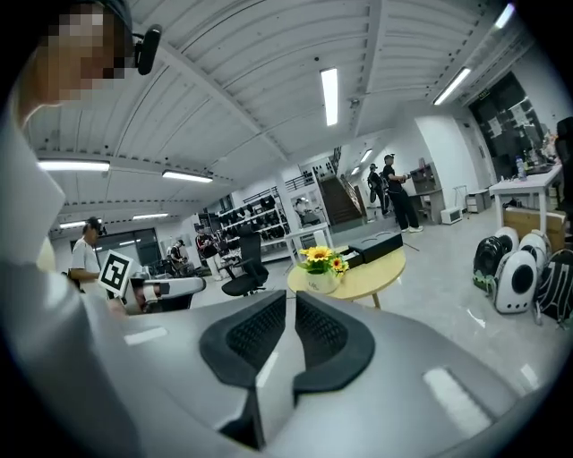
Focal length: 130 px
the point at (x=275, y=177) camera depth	13 ft
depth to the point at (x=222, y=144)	8 ft
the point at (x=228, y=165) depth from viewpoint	11 ft
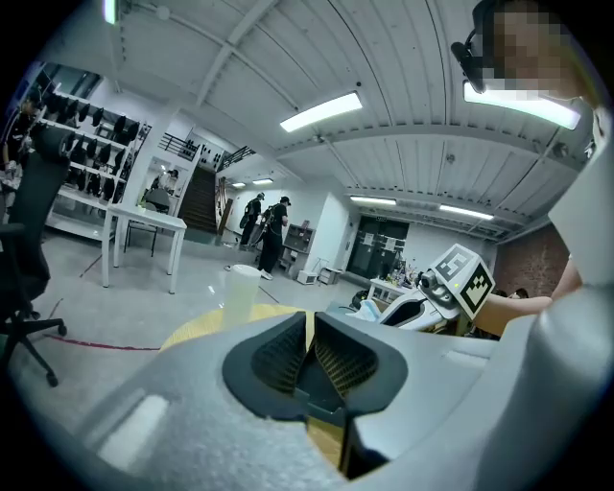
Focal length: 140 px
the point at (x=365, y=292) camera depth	9 ft
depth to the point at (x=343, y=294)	11 ft
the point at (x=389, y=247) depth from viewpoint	15 ft
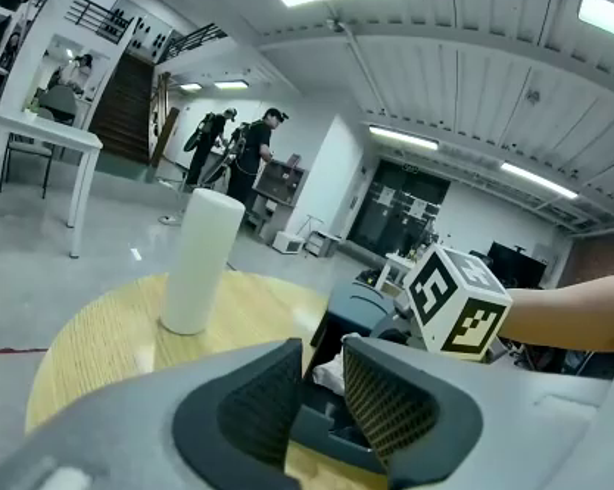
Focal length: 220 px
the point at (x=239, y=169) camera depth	8 ft
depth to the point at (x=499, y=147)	9 ft
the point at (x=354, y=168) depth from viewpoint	14 ft
